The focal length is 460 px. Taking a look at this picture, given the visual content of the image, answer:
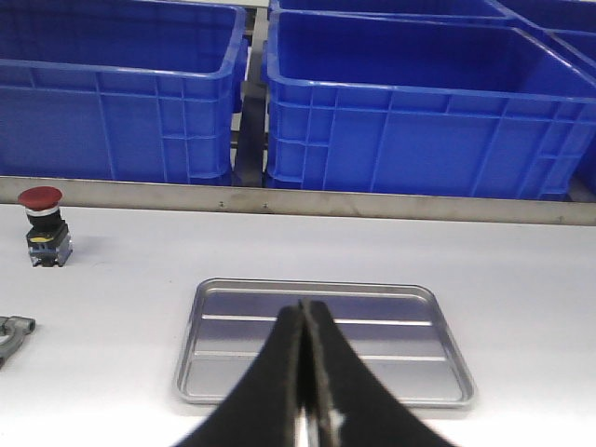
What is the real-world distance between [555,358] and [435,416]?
0.472ft

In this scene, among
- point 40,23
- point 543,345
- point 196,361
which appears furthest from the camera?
point 40,23

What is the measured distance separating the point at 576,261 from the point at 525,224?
0.286 feet

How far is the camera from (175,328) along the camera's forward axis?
41.3 cm

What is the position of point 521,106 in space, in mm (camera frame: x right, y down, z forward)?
(266, -125, 543)

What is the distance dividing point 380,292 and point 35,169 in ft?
1.465

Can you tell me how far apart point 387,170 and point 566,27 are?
0.767 m

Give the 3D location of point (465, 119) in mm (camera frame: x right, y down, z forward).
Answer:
(203, -112, 552)

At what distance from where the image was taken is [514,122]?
0.556 metres

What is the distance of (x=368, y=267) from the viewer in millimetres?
517

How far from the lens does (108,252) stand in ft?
1.659

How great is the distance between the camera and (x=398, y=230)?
0.594 meters

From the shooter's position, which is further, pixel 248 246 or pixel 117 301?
pixel 248 246

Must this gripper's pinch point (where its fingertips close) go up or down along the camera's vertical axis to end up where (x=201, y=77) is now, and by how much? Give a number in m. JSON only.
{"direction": "up", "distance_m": 0.181}

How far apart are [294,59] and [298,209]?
32.7 cm

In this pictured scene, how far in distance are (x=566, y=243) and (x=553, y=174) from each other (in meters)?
0.091

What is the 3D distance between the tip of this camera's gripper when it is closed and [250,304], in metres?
0.335

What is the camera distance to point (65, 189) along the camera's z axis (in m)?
0.583

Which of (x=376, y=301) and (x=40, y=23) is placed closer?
(x=376, y=301)

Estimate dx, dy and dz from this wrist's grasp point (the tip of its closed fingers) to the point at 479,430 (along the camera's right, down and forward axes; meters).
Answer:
(0.134, 0.130, 0.229)

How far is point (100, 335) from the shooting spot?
0.399 meters

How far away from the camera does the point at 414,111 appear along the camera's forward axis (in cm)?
54.3

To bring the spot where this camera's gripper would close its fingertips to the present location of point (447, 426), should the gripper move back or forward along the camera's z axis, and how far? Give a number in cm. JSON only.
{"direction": "forward", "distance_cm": 23.0}

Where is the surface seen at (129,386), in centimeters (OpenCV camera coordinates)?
(-12.7, 13.3, 35.6)

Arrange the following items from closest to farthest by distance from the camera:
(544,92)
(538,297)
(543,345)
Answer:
(543,345), (538,297), (544,92)

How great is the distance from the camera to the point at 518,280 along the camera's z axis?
0.516 m

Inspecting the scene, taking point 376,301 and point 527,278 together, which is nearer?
point 376,301
